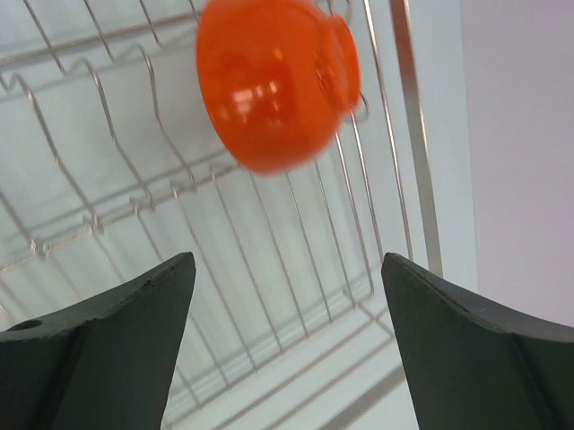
Looking through the camera, the spot at (226, 239) is about 0.318 meters away.
Measured from the camera, the closer of the spot at (413, 148) and the spot at (132, 22) is the spot at (132, 22).
The camera sees the spot at (385, 376) at a depth of 0.473 meters.
Ranking the spot at (17, 214) and the spot at (160, 390) by depth, the farther comes out as the spot at (17, 214).
